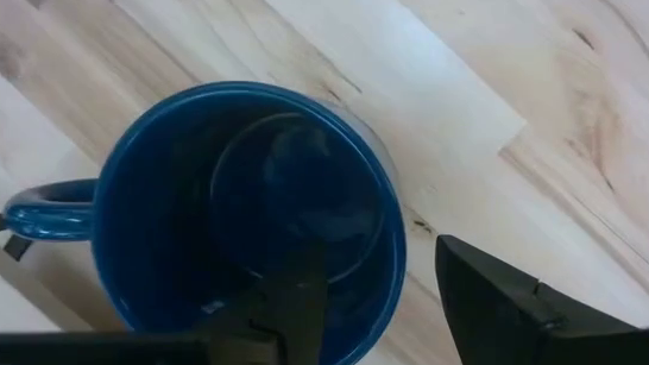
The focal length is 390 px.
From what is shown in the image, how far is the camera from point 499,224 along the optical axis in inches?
7.68

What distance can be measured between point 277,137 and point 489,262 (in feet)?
0.423

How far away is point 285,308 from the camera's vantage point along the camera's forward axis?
0.066 metres

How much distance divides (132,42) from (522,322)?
0.744 ft

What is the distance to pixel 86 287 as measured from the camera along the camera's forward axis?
238mm

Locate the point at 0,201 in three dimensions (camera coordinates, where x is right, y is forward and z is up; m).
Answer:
(-0.195, 0.241, -0.011)

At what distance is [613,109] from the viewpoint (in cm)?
17.8

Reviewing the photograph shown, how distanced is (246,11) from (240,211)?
0.103 meters

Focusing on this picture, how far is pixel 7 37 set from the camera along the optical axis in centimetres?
22.5

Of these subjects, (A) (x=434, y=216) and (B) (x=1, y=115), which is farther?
(B) (x=1, y=115)

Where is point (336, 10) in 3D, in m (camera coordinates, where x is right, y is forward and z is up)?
(0.006, 0.193, 0.087)

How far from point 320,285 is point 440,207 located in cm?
12.9

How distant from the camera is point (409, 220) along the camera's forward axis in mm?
203

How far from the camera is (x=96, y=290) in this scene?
0.778ft

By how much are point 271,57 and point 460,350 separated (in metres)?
0.165

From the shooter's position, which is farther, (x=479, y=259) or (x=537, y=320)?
(x=479, y=259)

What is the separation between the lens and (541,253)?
0.636 feet

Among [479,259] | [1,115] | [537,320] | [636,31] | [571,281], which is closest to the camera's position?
[537,320]

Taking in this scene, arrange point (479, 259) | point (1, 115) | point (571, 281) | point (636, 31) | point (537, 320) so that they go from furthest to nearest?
point (1, 115), point (571, 281), point (636, 31), point (479, 259), point (537, 320)

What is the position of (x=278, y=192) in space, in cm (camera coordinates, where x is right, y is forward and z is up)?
(-2.3, 19.7, -0.5)

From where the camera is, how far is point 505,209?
194mm

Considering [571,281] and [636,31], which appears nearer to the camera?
[636,31]

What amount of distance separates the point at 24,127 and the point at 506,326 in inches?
10.65
